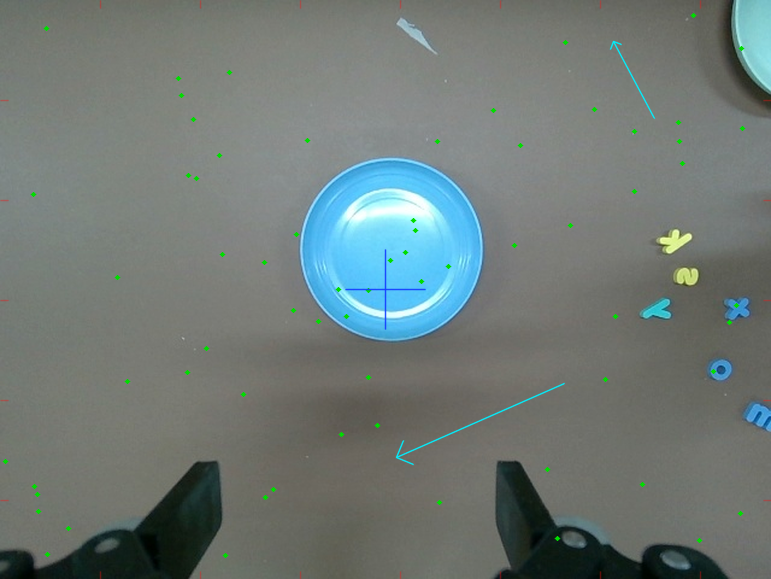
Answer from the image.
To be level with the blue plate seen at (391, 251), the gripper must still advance 367mm.
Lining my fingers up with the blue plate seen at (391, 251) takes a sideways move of 12mm right.
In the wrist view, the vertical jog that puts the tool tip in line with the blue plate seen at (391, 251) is 79mm up.
